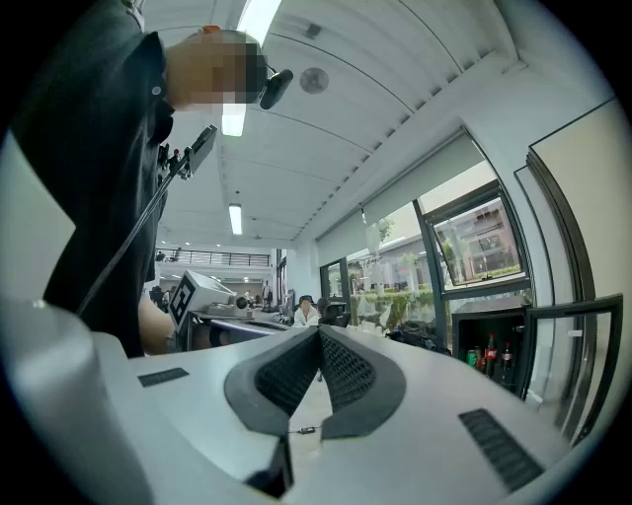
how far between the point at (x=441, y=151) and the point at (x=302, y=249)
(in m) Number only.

3.44

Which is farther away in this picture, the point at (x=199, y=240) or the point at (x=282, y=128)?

point at (x=199, y=240)

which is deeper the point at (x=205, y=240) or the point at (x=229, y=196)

point at (x=205, y=240)

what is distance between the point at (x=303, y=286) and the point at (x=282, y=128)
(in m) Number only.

3.25

